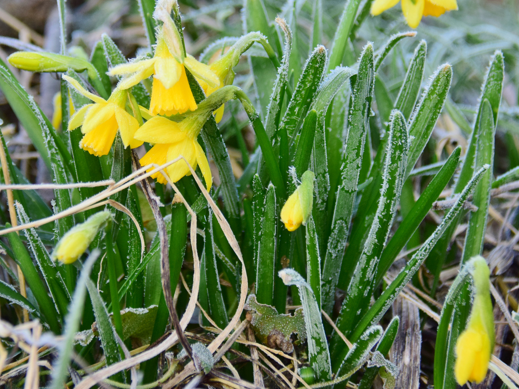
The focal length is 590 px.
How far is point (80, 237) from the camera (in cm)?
21.3
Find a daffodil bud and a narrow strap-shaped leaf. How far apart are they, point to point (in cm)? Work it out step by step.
Daffodil bud: pixel (47, 62), depth ≈ 25.8 cm
Narrow strap-shaped leaf: pixel (347, 175), depth ≈ 26.2 cm
Offset across the image ≈ 14.2 cm
Depth offset = 26.2 - 25.8 = 0.4 cm
Distance = √(offset across the image² + depth offset²) = √(14.2² + 0.4²) = 14.2 cm
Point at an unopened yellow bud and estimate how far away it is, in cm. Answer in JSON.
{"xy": [80, 238], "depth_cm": 21.3}
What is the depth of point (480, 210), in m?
0.27
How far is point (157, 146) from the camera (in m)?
0.24
